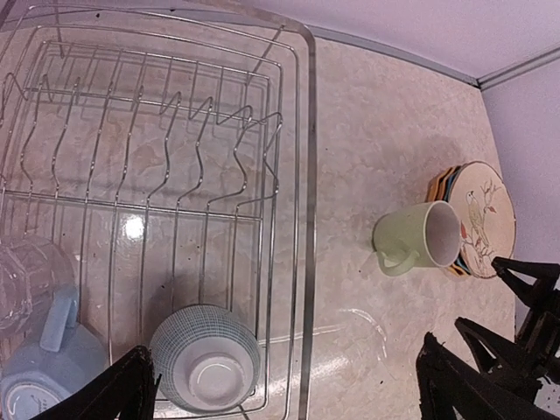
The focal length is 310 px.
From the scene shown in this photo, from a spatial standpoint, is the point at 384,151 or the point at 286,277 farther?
the point at 384,151

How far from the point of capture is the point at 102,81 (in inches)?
11.31

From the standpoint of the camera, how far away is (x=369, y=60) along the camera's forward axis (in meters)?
0.47

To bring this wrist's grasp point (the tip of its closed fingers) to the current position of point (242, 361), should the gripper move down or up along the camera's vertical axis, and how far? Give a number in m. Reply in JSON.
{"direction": "down", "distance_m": 0.079}

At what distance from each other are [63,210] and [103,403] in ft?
0.87

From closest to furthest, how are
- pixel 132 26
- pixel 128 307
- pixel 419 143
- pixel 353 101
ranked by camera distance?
pixel 128 307 < pixel 132 26 < pixel 353 101 < pixel 419 143

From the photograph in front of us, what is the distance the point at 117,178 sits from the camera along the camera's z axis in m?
0.29

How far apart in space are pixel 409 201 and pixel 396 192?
0.098 ft

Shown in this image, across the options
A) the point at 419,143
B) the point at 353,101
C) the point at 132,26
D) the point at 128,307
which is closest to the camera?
the point at 128,307

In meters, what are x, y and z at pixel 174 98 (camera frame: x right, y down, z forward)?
(-0.120, -0.127, 0.320)

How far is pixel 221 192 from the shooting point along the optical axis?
1.092ft

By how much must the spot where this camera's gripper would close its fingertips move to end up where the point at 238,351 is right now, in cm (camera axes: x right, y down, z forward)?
(-3.8, 7.0, 15.2)

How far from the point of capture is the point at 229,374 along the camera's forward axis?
229mm

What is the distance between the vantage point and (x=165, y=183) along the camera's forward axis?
12.13 inches

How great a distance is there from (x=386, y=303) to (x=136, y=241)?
33.6cm

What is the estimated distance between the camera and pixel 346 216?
399mm

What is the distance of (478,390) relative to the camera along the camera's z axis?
58 mm

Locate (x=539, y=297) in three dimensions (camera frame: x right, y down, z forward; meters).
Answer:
(0.238, 0.080, 0.207)

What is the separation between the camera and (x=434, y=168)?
0.50 m

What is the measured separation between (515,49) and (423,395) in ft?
2.57

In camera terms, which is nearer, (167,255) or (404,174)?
(167,255)

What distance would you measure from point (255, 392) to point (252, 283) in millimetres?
132

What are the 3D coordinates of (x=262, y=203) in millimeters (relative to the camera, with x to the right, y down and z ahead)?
(-20, -8, 352)

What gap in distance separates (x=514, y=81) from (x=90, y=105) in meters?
0.93

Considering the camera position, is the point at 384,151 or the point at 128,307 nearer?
the point at 128,307

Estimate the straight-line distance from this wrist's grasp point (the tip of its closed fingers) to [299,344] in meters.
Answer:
0.28

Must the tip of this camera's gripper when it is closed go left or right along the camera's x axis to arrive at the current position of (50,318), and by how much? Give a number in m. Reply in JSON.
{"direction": "left", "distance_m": 0.164}
